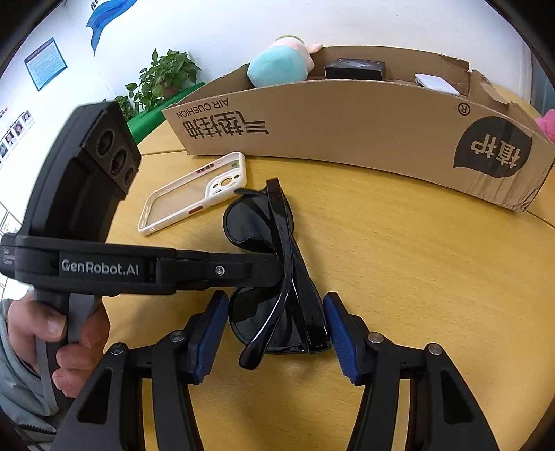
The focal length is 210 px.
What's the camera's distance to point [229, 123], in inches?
7.9

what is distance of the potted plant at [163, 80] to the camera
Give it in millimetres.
813

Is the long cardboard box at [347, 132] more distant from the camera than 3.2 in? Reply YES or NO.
YES.

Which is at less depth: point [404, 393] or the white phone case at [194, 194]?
point [404, 393]

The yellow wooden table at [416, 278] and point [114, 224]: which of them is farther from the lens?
point [114, 224]

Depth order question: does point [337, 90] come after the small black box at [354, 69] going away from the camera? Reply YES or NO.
NO.

